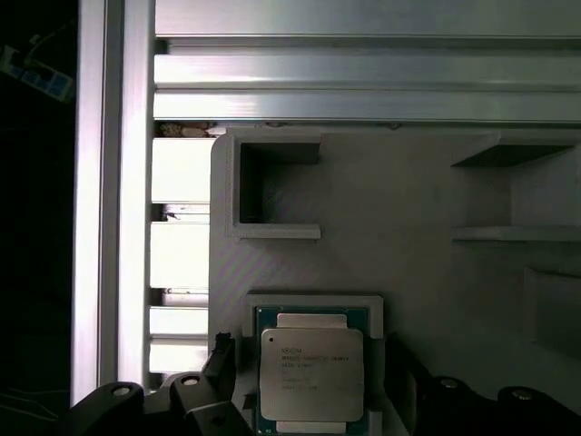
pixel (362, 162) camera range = 6.4 in
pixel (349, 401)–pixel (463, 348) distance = 2.2 in
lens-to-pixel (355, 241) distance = 6.3 in
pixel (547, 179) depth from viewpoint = 5.4 in
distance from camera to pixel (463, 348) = 6.3 in
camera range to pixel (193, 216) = 6.7 in
